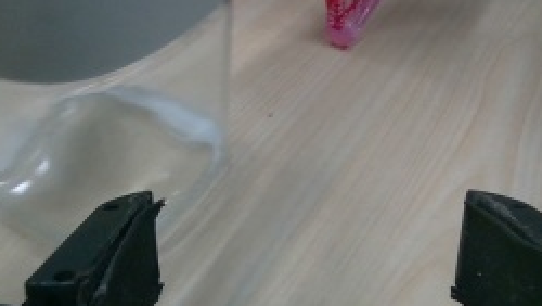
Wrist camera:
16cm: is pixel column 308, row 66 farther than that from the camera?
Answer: Yes.
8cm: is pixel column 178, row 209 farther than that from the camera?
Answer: Yes.
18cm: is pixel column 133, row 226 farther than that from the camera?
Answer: No.
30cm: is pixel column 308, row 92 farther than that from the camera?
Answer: No.
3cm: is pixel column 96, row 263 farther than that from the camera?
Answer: Yes.
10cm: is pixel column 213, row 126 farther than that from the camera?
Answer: Yes.
